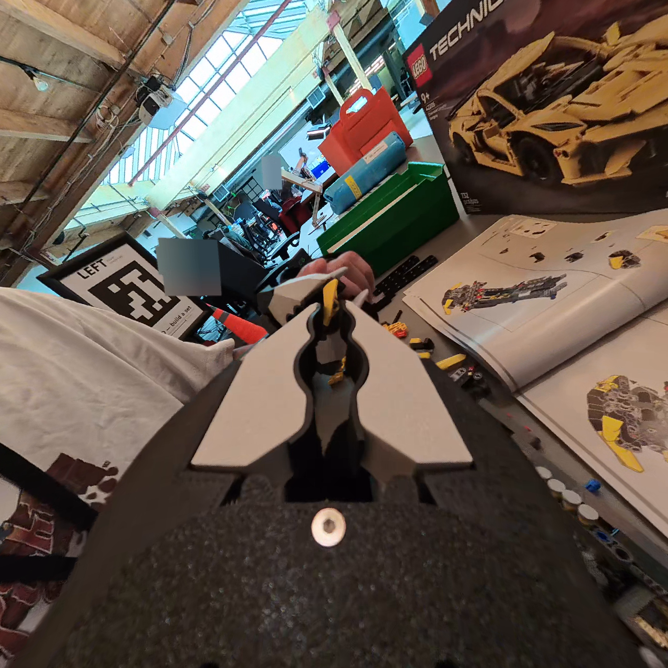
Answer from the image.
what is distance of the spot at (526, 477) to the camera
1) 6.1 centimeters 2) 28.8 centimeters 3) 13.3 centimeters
1
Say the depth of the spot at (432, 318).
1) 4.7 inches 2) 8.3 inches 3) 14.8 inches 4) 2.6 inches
3
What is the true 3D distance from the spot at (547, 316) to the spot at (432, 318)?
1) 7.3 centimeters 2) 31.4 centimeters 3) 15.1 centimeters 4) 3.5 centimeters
3
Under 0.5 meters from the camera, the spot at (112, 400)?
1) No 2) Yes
2
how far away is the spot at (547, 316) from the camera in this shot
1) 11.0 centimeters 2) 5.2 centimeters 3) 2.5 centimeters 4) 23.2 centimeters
4
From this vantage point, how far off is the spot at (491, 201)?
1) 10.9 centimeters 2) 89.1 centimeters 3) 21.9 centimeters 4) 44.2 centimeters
4
